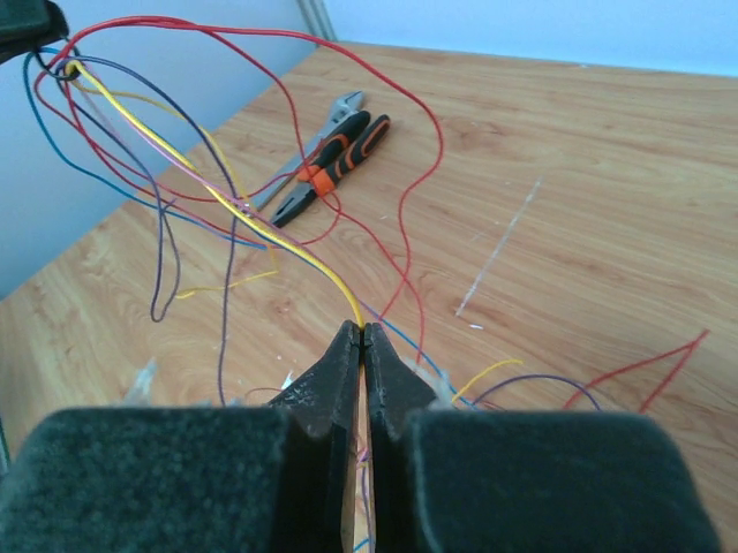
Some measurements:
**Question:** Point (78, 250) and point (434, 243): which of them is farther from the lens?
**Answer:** It's point (78, 250).

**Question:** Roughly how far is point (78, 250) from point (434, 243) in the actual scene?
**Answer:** approx 525 mm

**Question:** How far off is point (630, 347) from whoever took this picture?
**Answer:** Somewhere near 297 mm.

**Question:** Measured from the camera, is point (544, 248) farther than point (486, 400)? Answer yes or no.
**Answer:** Yes

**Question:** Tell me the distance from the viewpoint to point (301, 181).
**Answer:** It's about 524 mm away.

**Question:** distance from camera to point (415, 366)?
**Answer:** Point (415, 366) sits about 341 mm away.

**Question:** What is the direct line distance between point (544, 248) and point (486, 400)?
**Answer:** They're about 141 mm apart.

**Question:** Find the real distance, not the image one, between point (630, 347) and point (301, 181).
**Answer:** That's roughly 373 mm.

